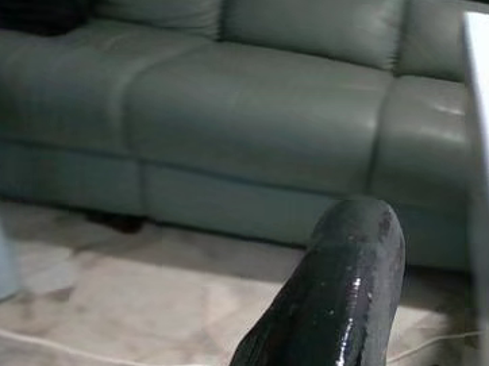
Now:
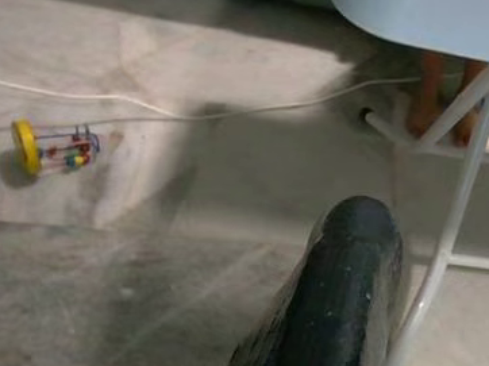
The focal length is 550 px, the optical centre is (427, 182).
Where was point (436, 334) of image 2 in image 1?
out of view
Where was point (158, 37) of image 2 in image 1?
[239, 297]
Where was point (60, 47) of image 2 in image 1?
[152, 312]
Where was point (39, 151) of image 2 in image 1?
out of view
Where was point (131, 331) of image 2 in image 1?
out of view
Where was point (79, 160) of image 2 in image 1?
out of view
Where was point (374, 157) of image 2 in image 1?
out of view
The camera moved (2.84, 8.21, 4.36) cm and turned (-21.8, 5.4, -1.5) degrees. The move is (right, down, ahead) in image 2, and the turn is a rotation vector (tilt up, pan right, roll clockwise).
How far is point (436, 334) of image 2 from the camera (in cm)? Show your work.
Same point in image 1: out of view, so can't triangulate
Depth by eye: about 89.8 cm
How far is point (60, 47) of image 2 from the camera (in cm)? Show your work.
Same point in image 1: (152, 312)
Lens distortion: too large to triangulate
Depth by eye: about 101.1 cm
